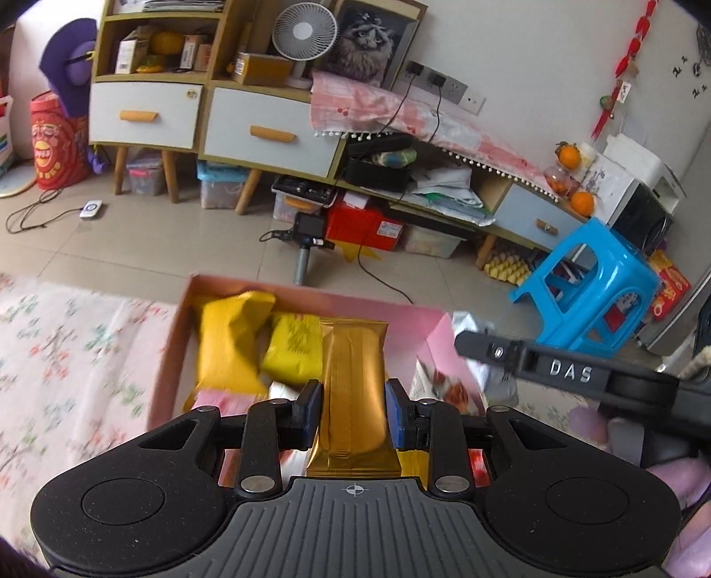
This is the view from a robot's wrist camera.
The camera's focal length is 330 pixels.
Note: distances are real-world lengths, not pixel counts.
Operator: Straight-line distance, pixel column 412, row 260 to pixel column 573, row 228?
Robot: ~66.2 centimetres
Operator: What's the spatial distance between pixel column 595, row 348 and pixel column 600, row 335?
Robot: ~14.8 centimetres
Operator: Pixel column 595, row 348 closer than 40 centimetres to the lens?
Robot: No
